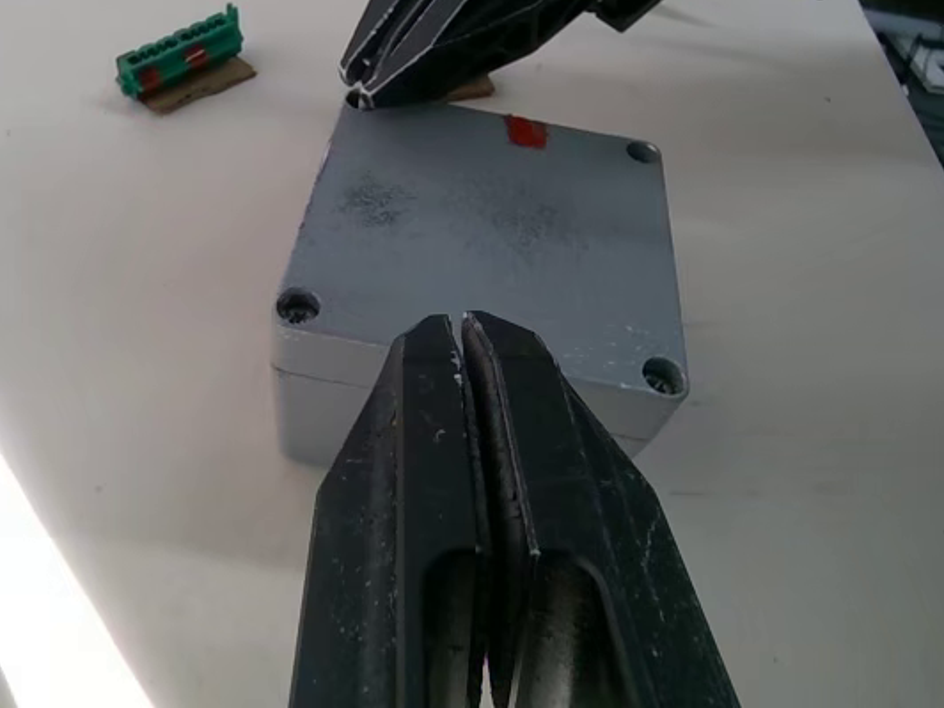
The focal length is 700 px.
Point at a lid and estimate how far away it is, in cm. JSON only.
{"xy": [506, 236], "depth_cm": 13.9}
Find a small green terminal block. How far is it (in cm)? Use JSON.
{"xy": [183, 48], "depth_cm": 23.2}
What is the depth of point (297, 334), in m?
0.121
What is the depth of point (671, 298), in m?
0.134
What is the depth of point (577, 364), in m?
0.121
